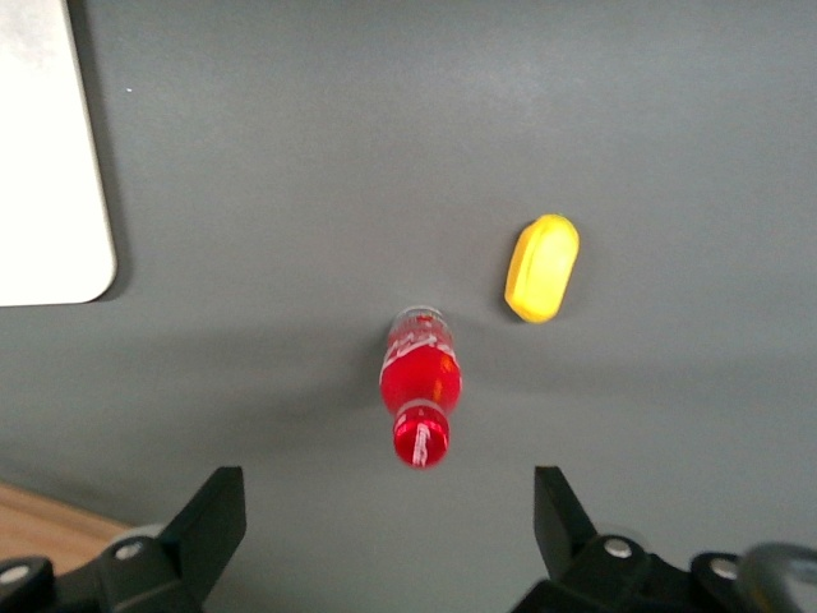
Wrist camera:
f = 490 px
Reading across the image the way English is read, which one comes later, the bottle at (419, 391) or the lemon? the lemon
Listing the lemon and the bottle at (419, 391) by position from left to right, someone accidentally reversed the order. Which ended up last, the lemon or the bottle at (419, 391)? the bottle
